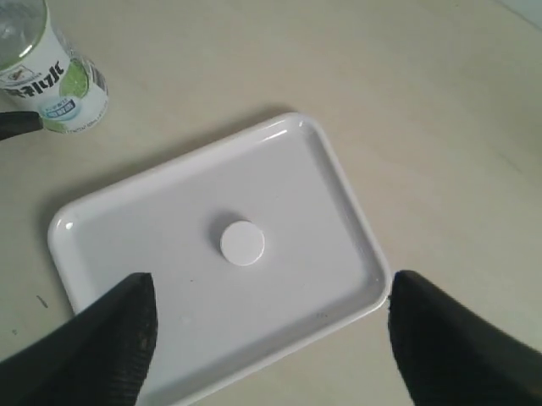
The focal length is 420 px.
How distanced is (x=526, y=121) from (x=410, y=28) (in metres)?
0.151

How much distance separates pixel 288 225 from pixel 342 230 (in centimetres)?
5.1

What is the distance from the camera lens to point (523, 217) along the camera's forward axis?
41.0cm

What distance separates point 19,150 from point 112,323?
0.348 metres

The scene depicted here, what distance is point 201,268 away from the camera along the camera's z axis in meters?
0.375

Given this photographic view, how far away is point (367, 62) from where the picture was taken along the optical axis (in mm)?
423

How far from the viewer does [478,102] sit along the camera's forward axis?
42.7 cm

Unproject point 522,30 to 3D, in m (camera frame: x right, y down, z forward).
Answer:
(0.266, -0.165, 0.444)

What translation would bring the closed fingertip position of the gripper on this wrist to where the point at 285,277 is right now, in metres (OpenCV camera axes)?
(0.013, 0.049, 0.260)

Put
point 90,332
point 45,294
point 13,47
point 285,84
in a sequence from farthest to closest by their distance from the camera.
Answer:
point 285,84 > point 45,294 > point 13,47 > point 90,332

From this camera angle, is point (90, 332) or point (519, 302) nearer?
point (90, 332)

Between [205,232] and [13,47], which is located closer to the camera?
[13,47]

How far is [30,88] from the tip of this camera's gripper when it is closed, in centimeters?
25.3

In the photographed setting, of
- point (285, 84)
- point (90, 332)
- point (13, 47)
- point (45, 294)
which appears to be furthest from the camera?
point (285, 84)

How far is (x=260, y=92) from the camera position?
0.405 metres

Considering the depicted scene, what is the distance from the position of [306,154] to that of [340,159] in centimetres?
3.4

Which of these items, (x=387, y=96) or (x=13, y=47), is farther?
(x=387, y=96)

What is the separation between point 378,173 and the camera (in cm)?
40.5

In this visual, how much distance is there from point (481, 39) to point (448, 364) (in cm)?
44.0

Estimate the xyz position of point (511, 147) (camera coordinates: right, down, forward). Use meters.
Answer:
(0.242, -0.039, 0.422)

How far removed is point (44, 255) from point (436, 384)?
1.177ft

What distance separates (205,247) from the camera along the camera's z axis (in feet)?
1.240

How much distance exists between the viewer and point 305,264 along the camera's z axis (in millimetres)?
384

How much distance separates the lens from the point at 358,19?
1.409 feet

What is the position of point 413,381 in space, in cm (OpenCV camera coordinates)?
(3.6, 4.8, 10.4)

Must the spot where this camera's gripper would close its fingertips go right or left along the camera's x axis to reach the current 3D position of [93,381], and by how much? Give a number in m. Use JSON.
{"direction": "left", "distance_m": 0.036}

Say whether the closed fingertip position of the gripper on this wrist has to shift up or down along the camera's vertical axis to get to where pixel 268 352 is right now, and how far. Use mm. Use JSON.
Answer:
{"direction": "down", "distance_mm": 110}
